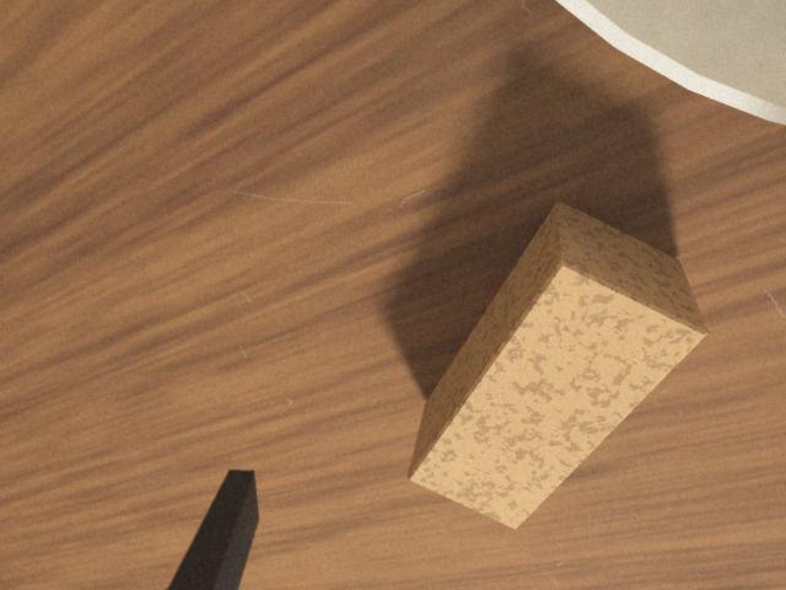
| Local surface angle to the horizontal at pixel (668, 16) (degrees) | 44 |
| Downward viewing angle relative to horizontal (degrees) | 56 |
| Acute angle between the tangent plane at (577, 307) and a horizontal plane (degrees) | 0 |
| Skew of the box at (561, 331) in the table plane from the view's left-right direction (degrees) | 67 |
